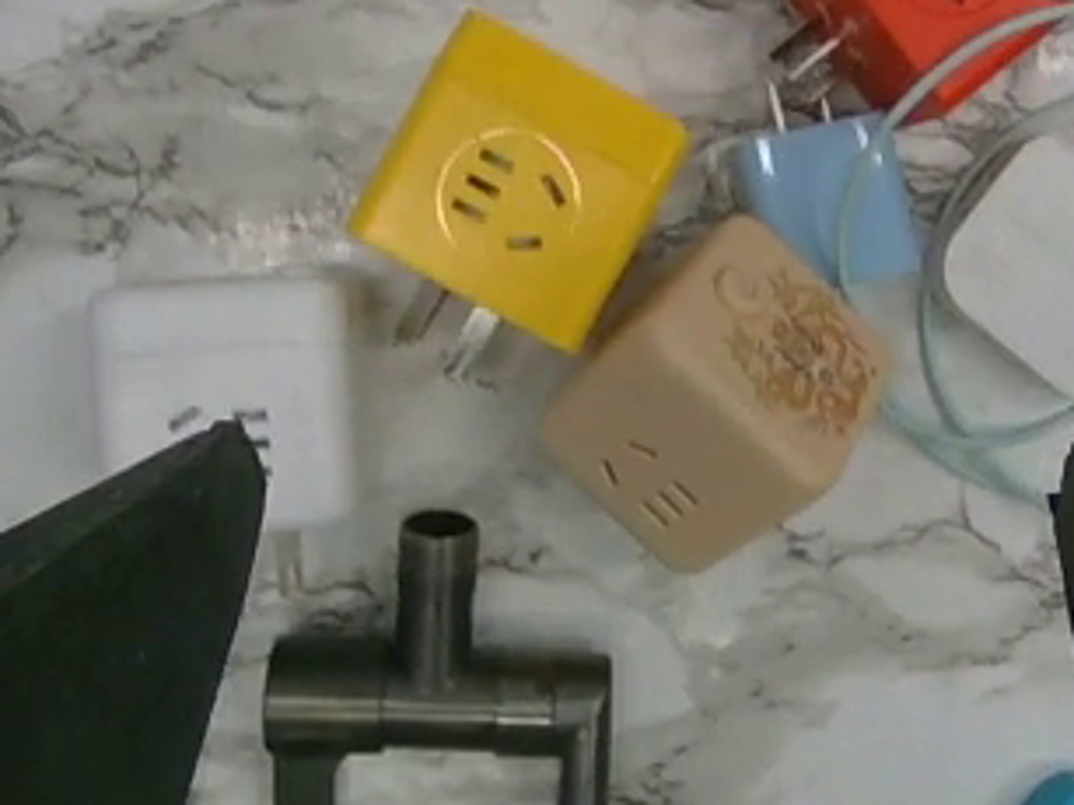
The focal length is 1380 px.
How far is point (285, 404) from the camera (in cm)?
30.6
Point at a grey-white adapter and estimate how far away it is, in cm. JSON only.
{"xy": [1058, 260], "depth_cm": 36.6}
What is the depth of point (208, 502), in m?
0.134
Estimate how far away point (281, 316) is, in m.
0.305
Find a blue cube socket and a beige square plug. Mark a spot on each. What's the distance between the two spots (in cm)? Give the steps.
Blue cube socket: pixel (788, 173), depth ~ 34.6 cm
Beige square plug: pixel (725, 404), depth ~ 29.7 cm
Difference across the image ~ 5.7 cm
Depth difference = 34.6 - 29.7 = 4.9 cm
Distance = sqrt(difference across the image**2 + depth difference**2) = sqrt(5.7**2 + 4.9**2) = 7.5 cm
